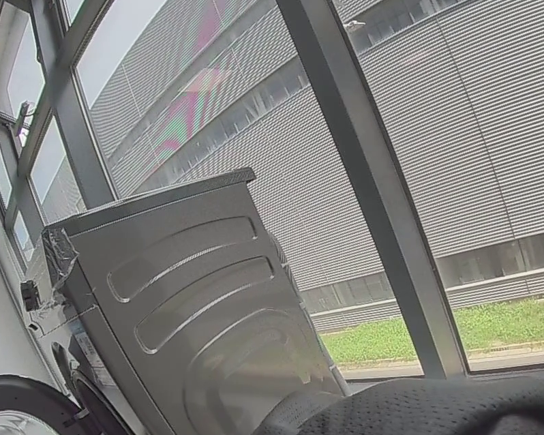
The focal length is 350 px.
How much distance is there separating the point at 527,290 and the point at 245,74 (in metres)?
1.071

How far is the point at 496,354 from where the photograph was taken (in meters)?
0.839

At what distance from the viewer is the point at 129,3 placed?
1.507 meters

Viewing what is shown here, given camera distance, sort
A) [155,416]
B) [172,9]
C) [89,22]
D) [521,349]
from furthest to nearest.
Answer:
[89,22], [172,9], [521,349], [155,416]

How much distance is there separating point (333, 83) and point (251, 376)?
2.157 ft

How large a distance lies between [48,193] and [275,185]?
231.5 cm

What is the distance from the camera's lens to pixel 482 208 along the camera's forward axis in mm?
790

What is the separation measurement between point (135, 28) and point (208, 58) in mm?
542

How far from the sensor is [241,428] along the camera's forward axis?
0.524m

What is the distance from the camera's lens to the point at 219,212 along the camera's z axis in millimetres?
645

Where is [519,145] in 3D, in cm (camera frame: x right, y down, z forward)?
(56.1, -19.2, 69.9)

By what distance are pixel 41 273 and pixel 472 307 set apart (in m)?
0.984

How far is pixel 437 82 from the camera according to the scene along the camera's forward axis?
0.786 m

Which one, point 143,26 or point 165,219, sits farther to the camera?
point 143,26

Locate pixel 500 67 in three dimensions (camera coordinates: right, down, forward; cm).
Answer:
(49.7, -36.9, 68.4)

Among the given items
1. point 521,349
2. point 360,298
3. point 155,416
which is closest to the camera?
point 155,416

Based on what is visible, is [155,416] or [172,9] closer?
[155,416]

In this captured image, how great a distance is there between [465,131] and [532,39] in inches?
10.56

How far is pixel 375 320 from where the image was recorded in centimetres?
106.1

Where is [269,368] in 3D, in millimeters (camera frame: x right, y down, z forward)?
(-12, 268, 604)

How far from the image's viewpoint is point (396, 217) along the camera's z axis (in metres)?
0.825

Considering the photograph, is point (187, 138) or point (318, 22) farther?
point (187, 138)

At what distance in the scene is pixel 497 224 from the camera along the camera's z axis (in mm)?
772
